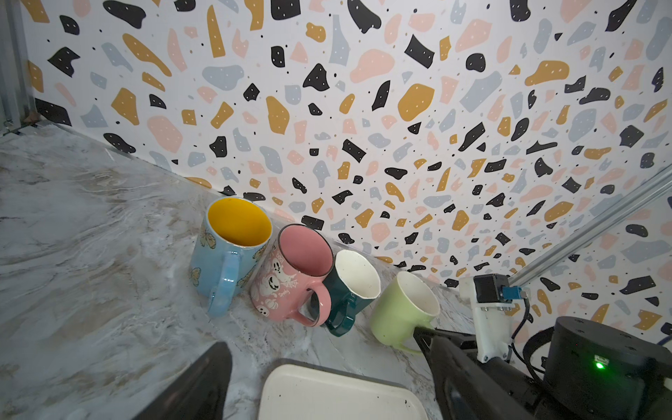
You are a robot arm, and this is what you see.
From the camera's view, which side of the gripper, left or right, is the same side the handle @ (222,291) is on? Left.
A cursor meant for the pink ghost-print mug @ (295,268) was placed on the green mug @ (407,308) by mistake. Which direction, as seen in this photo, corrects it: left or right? Left.
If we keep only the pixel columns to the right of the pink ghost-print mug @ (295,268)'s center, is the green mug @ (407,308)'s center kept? Yes.
